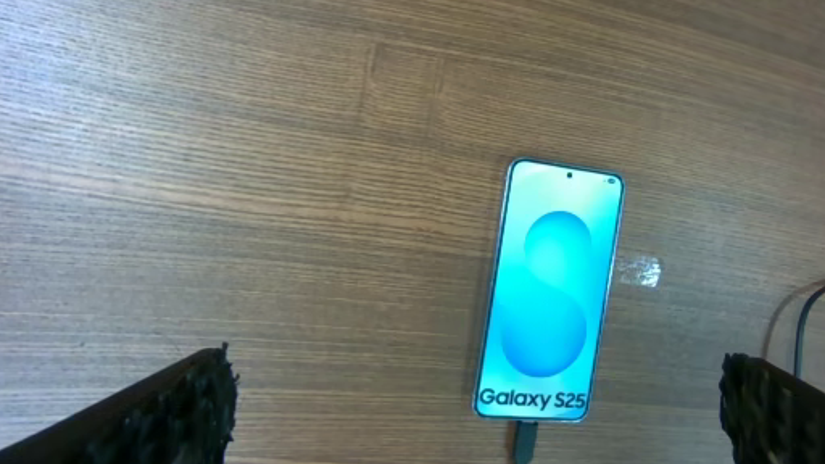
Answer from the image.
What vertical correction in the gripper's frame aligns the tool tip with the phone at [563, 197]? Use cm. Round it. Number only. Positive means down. 6
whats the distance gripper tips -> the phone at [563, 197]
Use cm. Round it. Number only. 21
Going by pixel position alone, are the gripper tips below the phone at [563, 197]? yes
